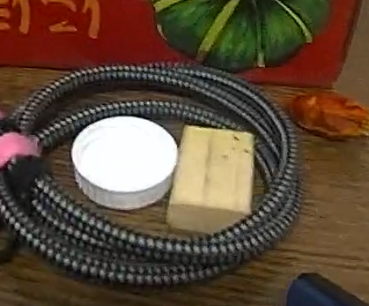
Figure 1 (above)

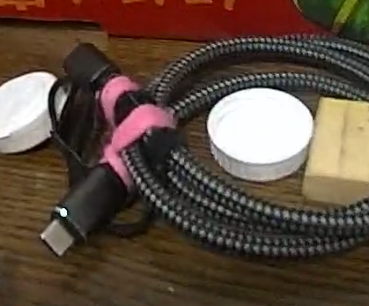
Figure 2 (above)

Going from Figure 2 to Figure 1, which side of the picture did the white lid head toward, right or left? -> Left.
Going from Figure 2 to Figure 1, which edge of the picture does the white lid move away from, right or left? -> Right.
